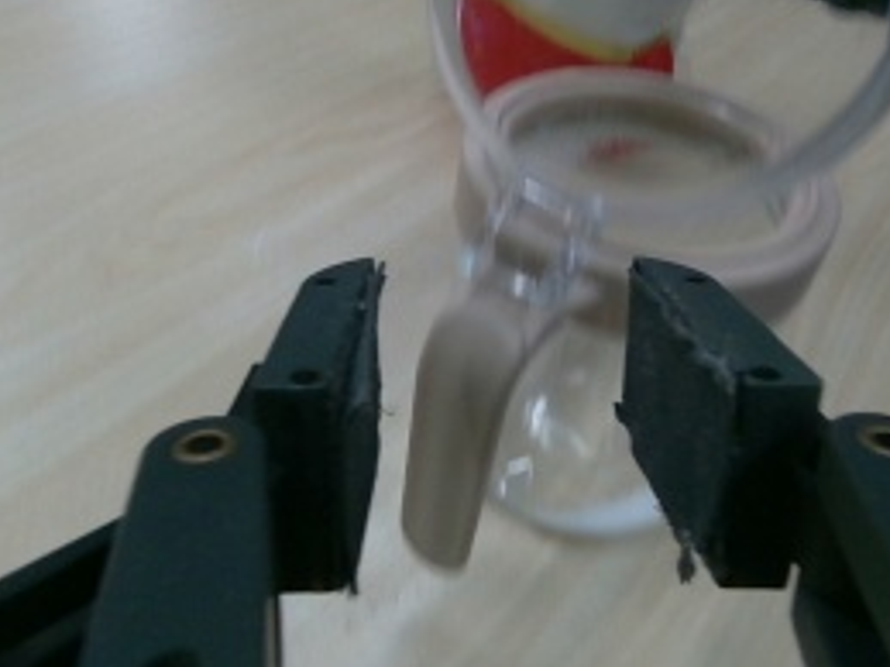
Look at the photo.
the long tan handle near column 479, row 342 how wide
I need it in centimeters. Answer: around 1.5 cm
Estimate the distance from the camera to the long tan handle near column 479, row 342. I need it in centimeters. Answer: around 12.6 cm
